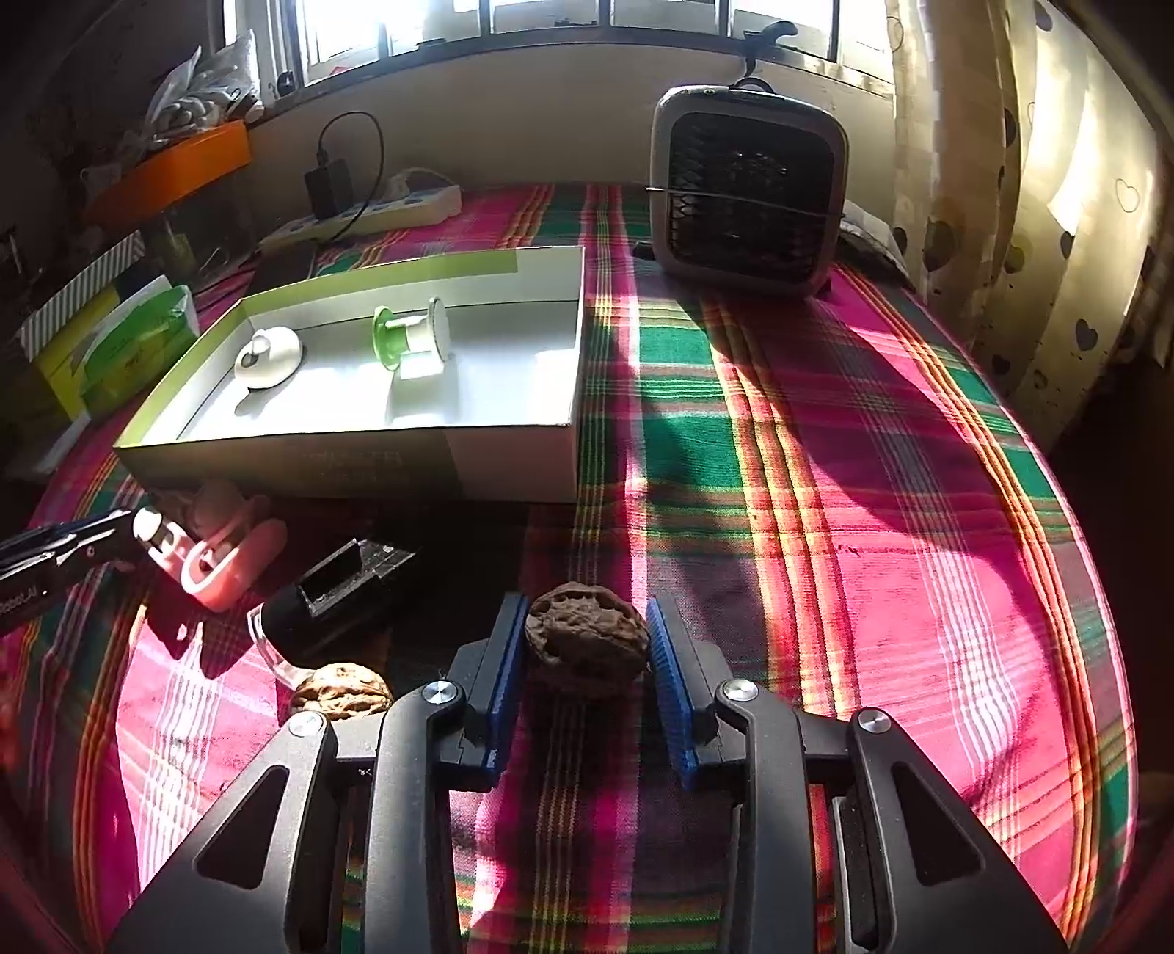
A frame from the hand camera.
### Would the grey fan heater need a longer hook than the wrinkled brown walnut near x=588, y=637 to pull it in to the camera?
Yes

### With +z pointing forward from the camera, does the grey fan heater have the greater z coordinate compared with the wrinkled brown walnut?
Yes

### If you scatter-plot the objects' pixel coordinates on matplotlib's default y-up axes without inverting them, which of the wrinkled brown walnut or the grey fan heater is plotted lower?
The grey fan heater

